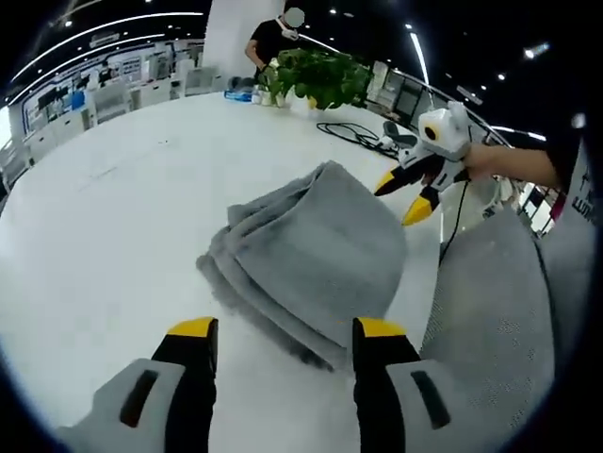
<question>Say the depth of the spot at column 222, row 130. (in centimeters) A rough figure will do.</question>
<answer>45 cm</answer>
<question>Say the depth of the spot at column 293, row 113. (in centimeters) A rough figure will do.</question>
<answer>69 cm</answer>
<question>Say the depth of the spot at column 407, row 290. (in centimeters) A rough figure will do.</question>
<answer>22 cm</answer>
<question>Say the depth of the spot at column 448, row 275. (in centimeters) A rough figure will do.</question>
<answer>24 cm</answer>
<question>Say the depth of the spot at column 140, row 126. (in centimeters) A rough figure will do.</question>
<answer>43 cm</answer>
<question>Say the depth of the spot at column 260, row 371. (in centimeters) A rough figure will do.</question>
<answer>13 cm</answer>
